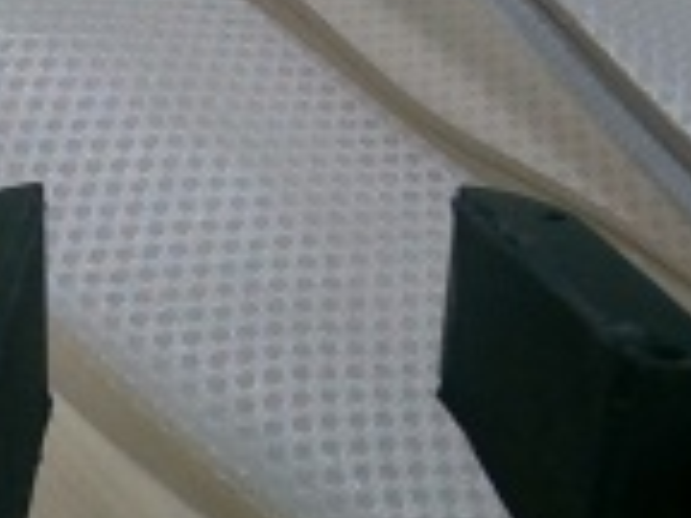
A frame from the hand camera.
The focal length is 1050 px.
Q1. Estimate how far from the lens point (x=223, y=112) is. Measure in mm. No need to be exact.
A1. 184

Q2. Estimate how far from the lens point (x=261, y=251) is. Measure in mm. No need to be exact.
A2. 172

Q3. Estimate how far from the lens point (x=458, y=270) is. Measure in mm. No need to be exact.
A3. 101

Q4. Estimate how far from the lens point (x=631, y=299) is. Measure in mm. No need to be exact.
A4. 85

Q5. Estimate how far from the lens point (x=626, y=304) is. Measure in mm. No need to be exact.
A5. 84

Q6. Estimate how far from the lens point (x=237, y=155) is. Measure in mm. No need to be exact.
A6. 180

